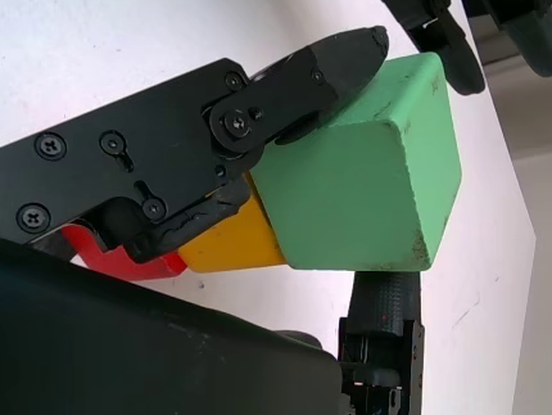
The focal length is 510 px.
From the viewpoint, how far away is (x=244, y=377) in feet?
0.246

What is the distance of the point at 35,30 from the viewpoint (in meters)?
0.217

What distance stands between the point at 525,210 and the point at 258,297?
79.6cm

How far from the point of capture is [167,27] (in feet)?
0.910

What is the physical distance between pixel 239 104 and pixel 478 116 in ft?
2.399

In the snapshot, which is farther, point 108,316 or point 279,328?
point 279,328

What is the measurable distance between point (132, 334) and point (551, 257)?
3.301 ft

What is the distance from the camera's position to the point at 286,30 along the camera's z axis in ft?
1.218

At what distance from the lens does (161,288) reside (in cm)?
24.7

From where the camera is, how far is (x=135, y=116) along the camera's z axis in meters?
0.082

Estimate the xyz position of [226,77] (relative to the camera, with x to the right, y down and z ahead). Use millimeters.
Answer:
(-9, -23, 92)

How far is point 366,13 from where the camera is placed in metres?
0.483

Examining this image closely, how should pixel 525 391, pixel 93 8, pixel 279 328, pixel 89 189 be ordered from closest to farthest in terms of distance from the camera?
pixel 89 189
pixel 93 8
pixel 279 328
pixel 525 391

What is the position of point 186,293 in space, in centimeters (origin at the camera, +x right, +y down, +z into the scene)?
(-4.6, 4.4, 25.9)

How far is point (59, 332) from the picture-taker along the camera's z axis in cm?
5.6

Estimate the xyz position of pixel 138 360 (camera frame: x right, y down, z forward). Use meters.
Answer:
(-0.017, 0.019, 0.062)

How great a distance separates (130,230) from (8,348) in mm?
36

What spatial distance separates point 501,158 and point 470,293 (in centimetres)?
30.8

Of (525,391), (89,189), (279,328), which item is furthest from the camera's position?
(525,391)

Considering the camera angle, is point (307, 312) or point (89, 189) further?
point (307, 312)

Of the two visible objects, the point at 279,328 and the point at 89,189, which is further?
the point at 279,328

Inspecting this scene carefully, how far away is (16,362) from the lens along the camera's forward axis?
0.053 meters
